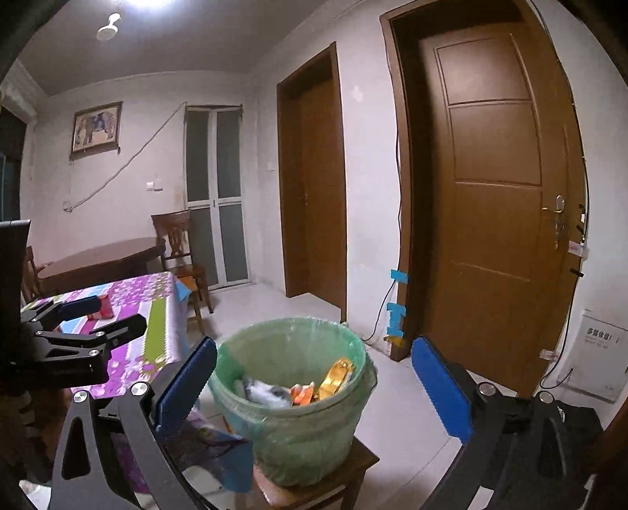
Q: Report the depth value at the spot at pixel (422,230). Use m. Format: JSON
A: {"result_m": 1.26}
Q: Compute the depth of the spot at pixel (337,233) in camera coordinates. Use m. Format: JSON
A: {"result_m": 2.03}
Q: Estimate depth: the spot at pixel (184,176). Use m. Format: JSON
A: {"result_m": 2.25}
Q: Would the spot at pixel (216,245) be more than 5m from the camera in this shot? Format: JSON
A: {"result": false}
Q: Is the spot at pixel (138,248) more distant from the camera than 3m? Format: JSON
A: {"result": false}
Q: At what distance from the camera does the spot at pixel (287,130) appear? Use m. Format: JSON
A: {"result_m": 2.17}
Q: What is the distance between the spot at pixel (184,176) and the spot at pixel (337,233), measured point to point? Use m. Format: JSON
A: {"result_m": 1.73}
